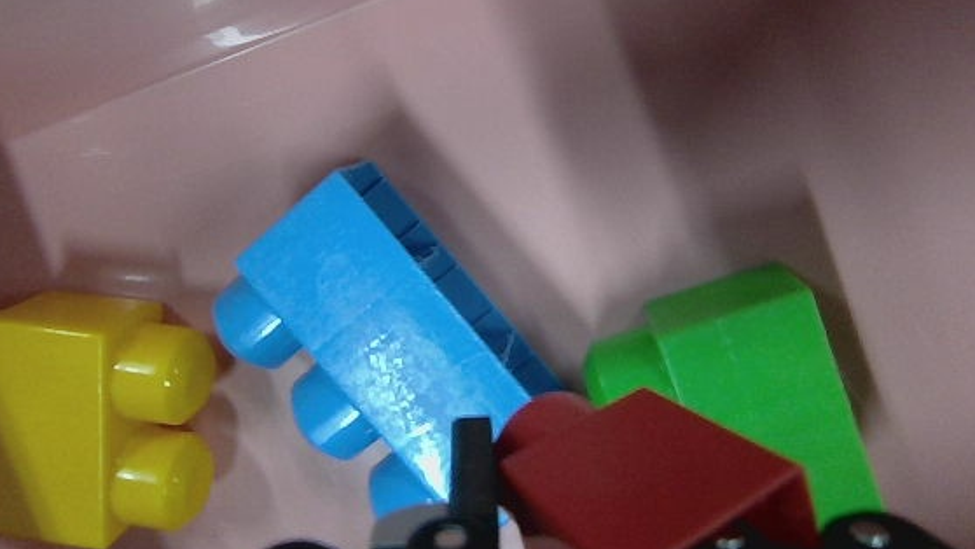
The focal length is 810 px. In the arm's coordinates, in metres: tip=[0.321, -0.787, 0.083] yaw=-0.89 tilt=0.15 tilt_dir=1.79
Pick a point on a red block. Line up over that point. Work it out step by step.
Red block: at (654, 472)
Going straight down, the gripper lands at: (524, 469)
Error right in the image ≈ 0.022 m
Error up in the image ≈ 0.014 m
Image right, in the arm's axes = (cos(yaw), sin(yaw)) = (cos(-0.89), sin(-0.89)) = (0.629, -0.777)
Image up, in the arm's axes = (-sin(yaw), cos(yaw)) = (0.777, 0.629)
Move = error right * image right + error up * image up = 0.022 * (0.629, -0.777) + 0.014 * (0.777, 0.629) = (0.025, -0.008) m
New position = tip + move = (0.321, -0.787) + (0.025, -0.008) = (0.346, -0.795) m
Length of the move = sqrt(0.025^2 + (-0.008)^2) = 0.026 m
Lined up before moving (within 0.02 m)? 0.026 >= 0.02, so no
